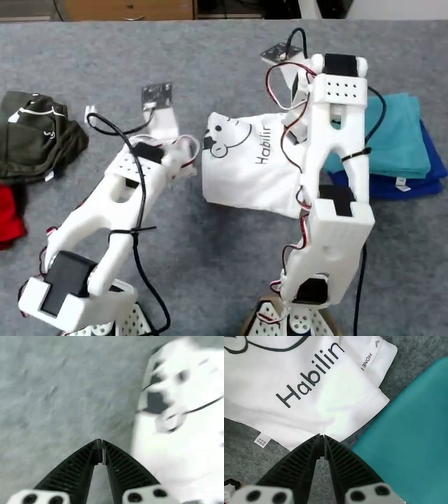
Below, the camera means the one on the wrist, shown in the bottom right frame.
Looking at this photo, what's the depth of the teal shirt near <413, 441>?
~17.1 cm
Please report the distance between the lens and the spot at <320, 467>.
~23.5 cm
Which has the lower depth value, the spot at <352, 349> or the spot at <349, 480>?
The spot at <349, 480>
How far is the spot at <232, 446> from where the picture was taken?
~22.5 cm
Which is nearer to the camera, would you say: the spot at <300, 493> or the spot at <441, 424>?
The spot at <300, 493>
